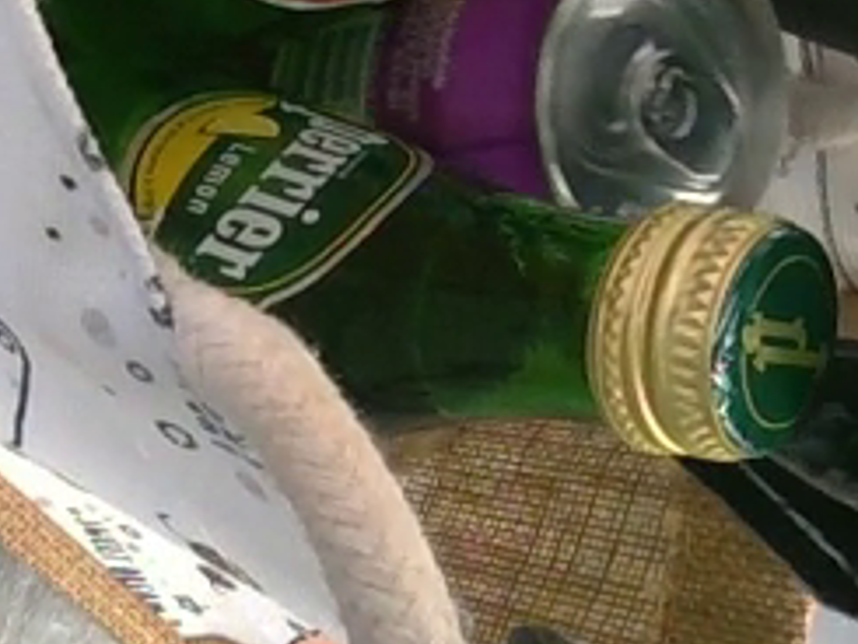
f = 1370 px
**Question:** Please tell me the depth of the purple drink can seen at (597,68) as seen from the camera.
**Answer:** around 20.0 cm

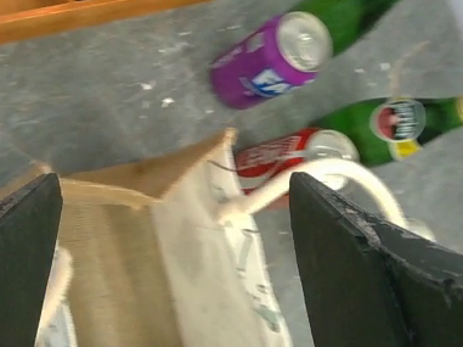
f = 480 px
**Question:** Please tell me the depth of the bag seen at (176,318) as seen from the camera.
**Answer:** around 41.8 cm

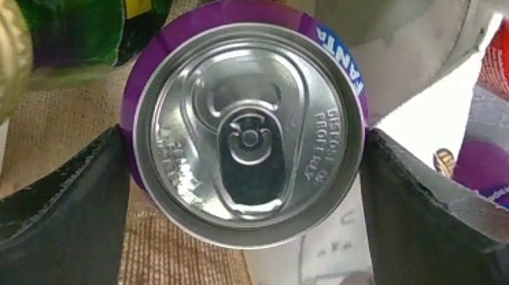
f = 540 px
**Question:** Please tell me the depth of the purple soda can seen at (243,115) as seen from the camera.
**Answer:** around 12.5 cm

